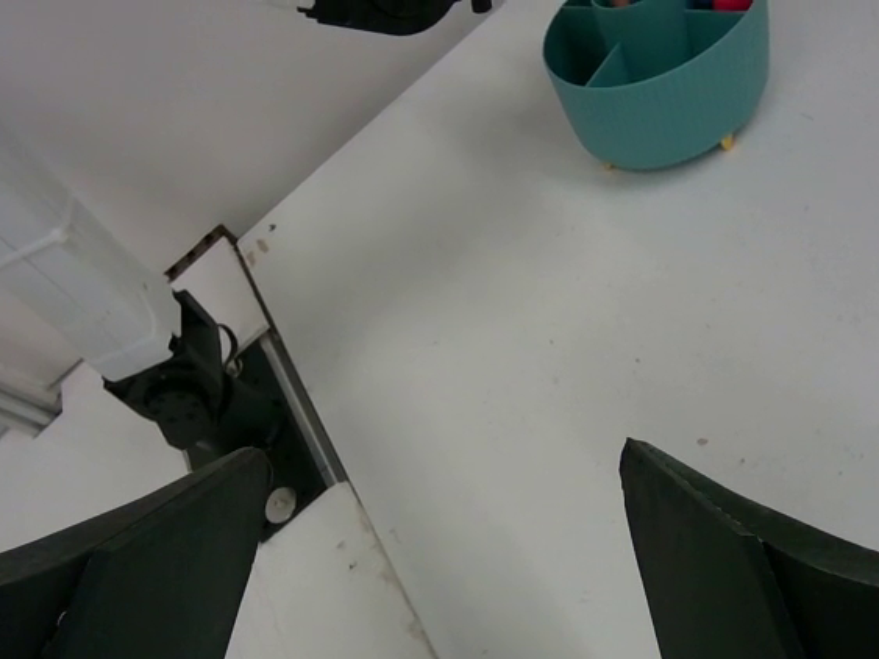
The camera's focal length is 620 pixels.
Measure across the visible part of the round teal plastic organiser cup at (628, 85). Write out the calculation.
Actual size ≈ 14.2 cm
Opposite edges: (555, 85), (764, 85)
Apparent size = 764 - 555 = 209 px
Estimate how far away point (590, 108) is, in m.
0.419
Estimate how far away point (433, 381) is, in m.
0.476
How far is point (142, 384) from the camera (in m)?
0.420
